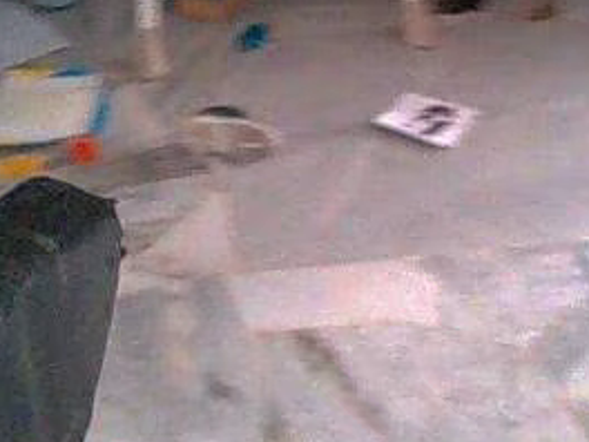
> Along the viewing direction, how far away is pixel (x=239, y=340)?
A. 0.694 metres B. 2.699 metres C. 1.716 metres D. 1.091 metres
D
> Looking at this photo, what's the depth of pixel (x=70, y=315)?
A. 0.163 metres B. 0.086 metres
B
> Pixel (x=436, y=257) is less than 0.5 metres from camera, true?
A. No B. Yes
A
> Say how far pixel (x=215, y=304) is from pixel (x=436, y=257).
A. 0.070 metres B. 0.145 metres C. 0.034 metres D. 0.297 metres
D
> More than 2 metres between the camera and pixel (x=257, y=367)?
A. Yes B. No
B
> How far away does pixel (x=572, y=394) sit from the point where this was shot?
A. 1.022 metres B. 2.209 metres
A
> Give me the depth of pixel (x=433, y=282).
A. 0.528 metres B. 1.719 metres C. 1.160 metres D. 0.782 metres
C
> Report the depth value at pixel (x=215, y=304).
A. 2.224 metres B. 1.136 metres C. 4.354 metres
B
